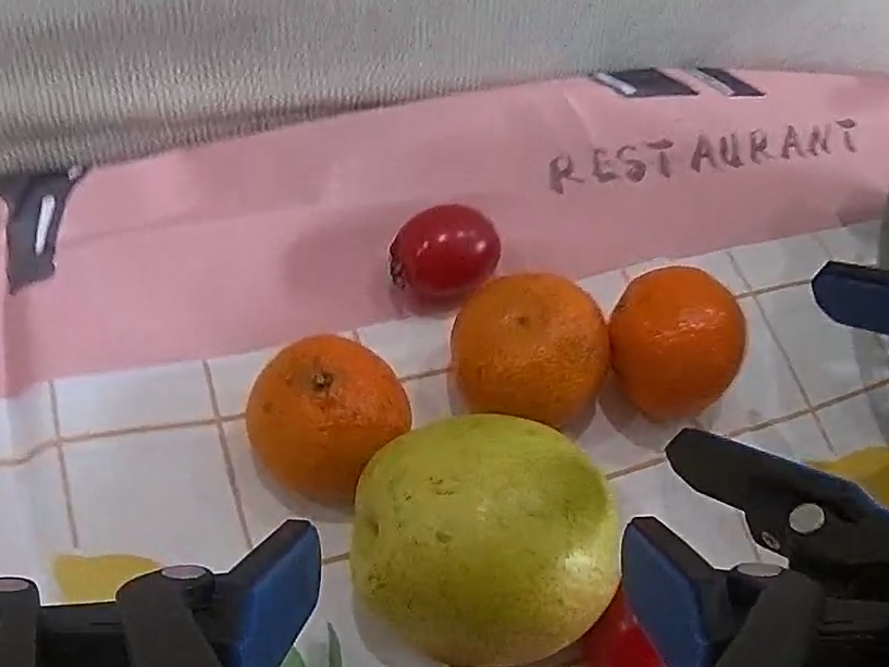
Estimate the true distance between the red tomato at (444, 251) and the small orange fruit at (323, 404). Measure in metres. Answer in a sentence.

The straight-line distance between the red tomato at (444, 251) and the small orange fruit at (323, 404) is 0.072 m.

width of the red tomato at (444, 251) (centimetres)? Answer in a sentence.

The width of the red tomato at (444, 251) is 3.6 cm.

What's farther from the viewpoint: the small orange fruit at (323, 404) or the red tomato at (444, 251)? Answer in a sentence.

Checking the small orange fruit at (323, 404) against the red tomato at (444, 251), the farther from the camera turns out to be the red tomato.

